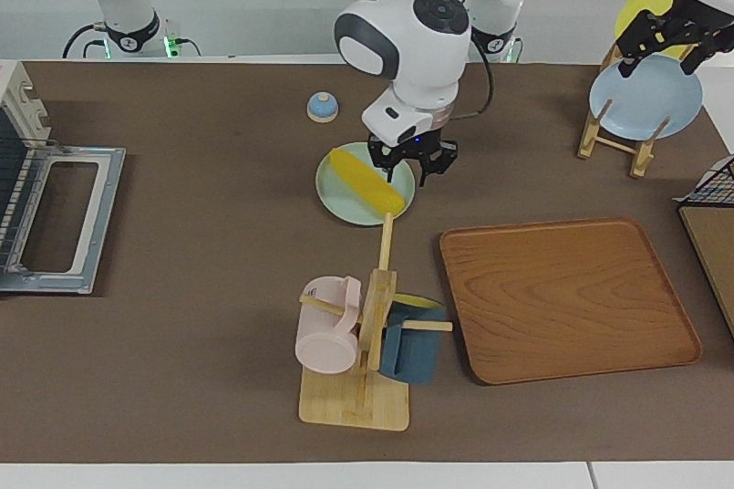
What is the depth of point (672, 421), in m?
0.825
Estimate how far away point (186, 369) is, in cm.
85.7
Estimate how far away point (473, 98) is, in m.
1.194
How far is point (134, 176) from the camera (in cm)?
105.9
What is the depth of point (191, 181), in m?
1.058
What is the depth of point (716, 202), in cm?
101.9
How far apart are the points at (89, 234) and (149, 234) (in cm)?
9.8
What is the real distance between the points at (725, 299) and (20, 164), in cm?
124.1
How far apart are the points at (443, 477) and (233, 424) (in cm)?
30.2
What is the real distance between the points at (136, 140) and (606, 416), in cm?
93.2
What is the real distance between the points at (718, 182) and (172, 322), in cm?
95.7
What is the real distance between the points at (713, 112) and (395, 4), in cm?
89.5
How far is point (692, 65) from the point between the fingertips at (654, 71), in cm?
4.7
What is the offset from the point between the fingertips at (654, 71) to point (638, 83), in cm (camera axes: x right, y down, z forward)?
13.7, -2.6, 27.0
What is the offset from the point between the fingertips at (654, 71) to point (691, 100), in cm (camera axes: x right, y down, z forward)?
22.0, 0.9, 24.6
